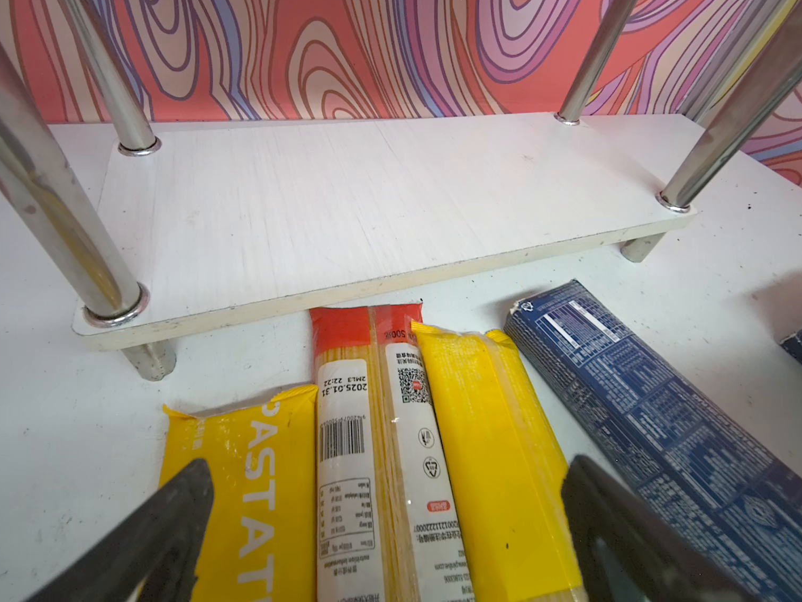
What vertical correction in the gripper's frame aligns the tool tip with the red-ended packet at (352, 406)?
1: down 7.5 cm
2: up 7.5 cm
1: down 7.5 cm
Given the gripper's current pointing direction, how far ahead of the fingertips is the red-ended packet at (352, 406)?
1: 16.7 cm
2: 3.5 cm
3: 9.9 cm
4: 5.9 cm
3: 9.9 cm
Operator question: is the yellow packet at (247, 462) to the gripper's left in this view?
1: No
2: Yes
2: Yes
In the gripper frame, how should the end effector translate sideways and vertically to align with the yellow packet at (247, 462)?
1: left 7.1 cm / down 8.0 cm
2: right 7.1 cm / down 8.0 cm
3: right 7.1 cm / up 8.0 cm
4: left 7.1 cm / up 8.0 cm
1: left 7.1 cm / down 8.0 cm
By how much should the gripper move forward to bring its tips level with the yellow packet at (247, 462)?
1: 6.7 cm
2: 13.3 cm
1: 6.7 cm
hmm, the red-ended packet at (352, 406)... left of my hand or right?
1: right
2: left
2: left
